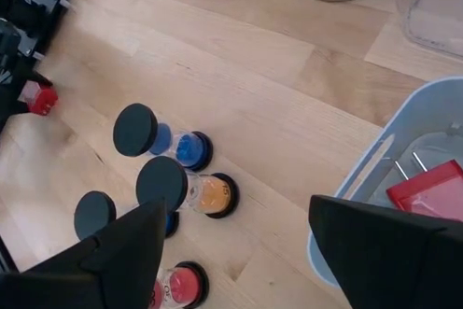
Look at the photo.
On the image's horizontal axis, does the hourglasses at pixel [195, 193] fall left or right of the grey tray at pixel [364, 187]?
left
Does a 70 mm forward stroke of the gripper carry the fingertips past the grey tray at pixel [364, 187]?
no
